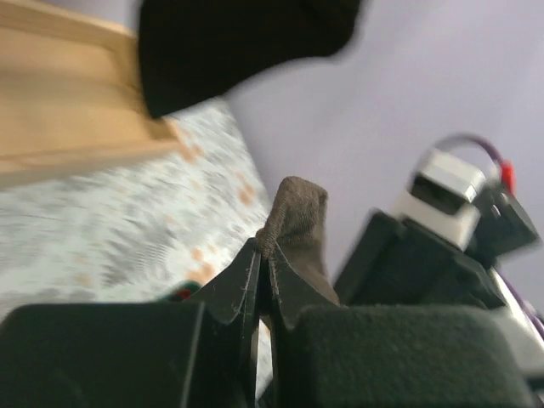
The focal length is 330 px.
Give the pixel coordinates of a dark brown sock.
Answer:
(297, 213)

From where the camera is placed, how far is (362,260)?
0.268m

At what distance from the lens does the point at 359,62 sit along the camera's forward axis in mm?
764

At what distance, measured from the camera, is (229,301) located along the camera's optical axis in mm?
81

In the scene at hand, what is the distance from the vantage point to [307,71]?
821 millimetres

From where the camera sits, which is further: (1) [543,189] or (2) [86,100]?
(1) [543,189]

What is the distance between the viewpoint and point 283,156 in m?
0.890

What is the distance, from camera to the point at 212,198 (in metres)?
0.696

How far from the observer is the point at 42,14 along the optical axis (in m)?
0.464

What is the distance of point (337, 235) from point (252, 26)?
63.9cm

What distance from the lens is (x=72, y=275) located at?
413mm

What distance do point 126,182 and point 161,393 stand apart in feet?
1.785

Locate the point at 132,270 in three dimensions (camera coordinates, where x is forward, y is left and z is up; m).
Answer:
(0.484, 0.194, -0.093)

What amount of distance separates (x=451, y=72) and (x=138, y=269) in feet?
2.337

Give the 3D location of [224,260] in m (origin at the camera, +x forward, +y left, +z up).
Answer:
(0.658, 0.080, -0.105)

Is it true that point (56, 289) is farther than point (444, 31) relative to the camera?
No

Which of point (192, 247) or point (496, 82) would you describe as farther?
point (496, 82)

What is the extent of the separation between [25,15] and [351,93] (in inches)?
24.71
